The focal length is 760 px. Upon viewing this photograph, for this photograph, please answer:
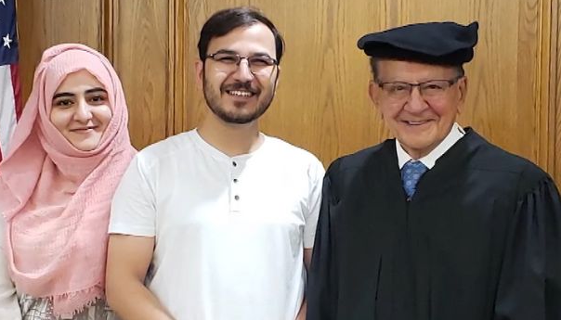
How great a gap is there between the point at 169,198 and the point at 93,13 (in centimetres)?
108

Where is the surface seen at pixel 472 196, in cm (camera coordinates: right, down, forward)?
(41, 8, 164)

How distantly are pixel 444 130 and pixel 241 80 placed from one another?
19.9 inches

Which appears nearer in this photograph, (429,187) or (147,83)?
(429,187)

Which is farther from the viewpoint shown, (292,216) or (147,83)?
(147,83)

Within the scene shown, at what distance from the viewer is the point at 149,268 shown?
1902 mm

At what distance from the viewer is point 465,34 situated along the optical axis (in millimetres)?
1715

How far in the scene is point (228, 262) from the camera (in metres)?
1.82

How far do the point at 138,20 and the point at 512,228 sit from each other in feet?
5.14

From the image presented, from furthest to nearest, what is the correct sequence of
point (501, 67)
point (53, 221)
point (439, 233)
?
1. point (501, 67)
2. point (53, 221)
3. point (439, 233)

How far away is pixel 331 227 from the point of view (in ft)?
6.04

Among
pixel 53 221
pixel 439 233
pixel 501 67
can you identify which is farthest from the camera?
pixel 501 67

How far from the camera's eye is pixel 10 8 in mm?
2524

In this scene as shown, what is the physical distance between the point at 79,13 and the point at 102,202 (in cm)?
98

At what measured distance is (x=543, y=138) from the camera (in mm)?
2518

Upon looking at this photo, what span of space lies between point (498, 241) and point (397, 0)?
3.88ft

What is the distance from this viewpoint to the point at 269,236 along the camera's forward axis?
1.85 metres

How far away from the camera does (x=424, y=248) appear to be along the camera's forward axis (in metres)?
1.66

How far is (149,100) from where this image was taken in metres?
2.66

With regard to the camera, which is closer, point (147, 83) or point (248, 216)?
point (248, 216)

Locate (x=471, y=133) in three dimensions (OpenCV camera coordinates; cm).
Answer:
(43, -6, 174)

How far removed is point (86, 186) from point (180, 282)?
0.38 metres

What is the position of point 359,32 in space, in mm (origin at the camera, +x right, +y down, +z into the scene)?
(268, -429, 2584)
